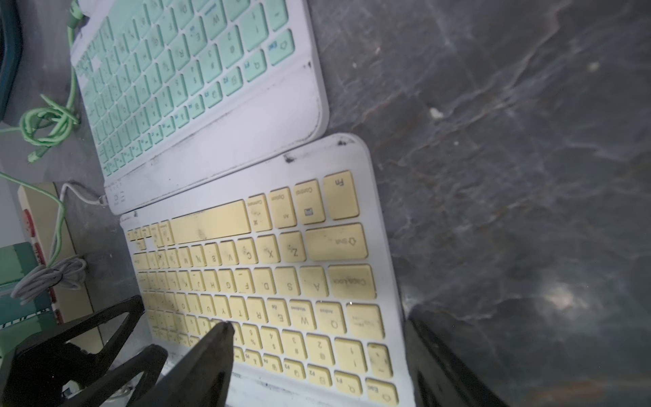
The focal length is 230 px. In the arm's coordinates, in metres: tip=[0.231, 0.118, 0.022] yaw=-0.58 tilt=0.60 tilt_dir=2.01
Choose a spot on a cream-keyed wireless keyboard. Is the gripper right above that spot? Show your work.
Cream-keyed wireless keyboard: at (263, 250)
Where the gripper would land: (336, 313)
Offset right in the image: about -0.045 m
Offset up in the image: about 0.021 m
Image right, in the arm's axes = (cos(yaw), sin(yaw)) = (cos(-0.58), sin(-0.58)) = (0.836, -0.548)
Image up, in the arm's axes = (-sin(yaw), cos(yaw)) = (0.548, 0.836)
Move = offset right * image right + offset up * image up = -0.045 * (0.836, -0.548) + 0.021 * (0.548, 0.836) = (-0.026, 0.042) m
New position = tip + move = (0.231, 0.118) + (-0.026, 0.042) = (0.205, 0.160) m
Length of the move = sqrt((-0.026)^2 + 0.042^2) = 0.049 m
Lined up (within 0.02 m)? 0.049 >= 0.02, so no
